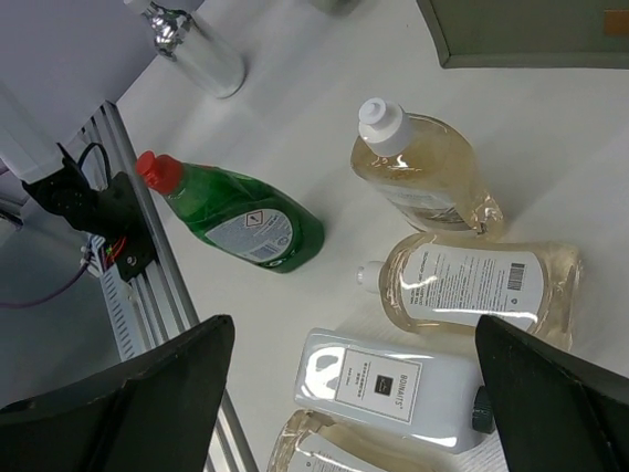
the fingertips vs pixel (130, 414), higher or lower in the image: Higher.
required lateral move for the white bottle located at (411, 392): Right.
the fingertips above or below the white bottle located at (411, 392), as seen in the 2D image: Above.
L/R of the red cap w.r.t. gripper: Left.
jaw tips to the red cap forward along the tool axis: 7.6 inches.
